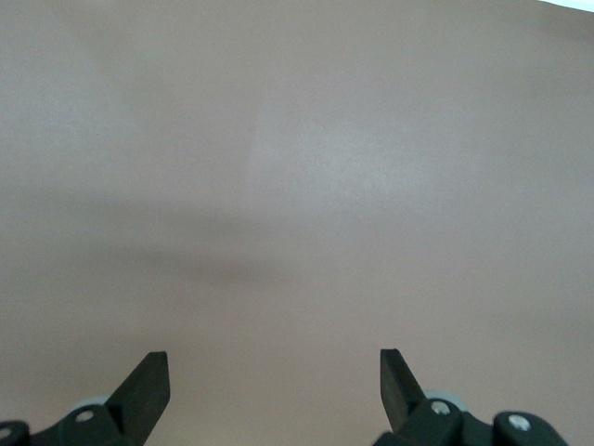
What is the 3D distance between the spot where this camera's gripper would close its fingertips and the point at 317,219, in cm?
44.4

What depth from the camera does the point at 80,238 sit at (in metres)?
0.594

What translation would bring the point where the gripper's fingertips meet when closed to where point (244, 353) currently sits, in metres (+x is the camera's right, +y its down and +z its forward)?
(-0.084, 0.164, 0.457)

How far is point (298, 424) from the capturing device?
63.6 cm

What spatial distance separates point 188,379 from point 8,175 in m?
0.452

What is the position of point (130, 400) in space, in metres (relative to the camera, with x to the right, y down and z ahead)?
(-0.055, 0.057, 0.115)

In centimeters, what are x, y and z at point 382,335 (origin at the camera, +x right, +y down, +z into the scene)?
(14.5, 19.4, 62.3)

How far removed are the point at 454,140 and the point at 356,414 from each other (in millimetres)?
504

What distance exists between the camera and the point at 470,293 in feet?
2.029

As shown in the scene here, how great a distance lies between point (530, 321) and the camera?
62.5 cm

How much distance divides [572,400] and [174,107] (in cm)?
86.0

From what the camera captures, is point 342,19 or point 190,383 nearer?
point 342,19

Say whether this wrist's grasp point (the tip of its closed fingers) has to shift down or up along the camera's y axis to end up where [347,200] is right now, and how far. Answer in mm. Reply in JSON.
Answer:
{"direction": "up", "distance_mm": 100}

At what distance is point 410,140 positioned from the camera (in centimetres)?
59.0

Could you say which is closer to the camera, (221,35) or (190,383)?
(221,35)

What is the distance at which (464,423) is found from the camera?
0.100 metres

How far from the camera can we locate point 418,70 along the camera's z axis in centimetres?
57.9

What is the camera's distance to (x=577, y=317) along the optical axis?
2.054 feet

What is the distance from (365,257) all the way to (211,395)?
0.361 meters

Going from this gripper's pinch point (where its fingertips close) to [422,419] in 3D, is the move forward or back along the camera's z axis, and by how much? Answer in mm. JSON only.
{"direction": "back", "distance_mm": 63}

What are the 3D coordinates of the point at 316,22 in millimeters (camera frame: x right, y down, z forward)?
(28, -322, 569)

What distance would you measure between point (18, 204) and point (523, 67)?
33.93 inches

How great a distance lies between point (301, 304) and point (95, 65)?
514 mm

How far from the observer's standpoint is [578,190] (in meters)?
0.603

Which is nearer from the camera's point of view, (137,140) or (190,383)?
(137,140)
